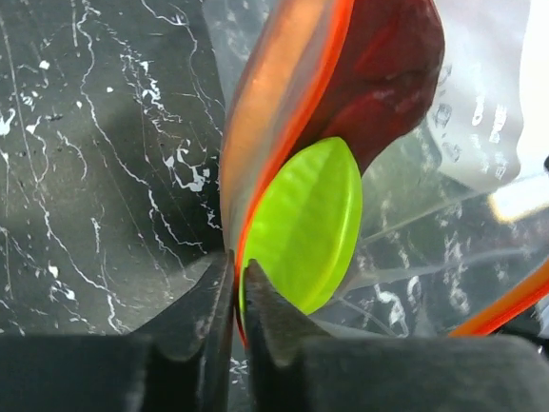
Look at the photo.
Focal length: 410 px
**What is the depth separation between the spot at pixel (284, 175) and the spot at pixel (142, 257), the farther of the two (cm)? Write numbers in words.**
Fifteen centimetres

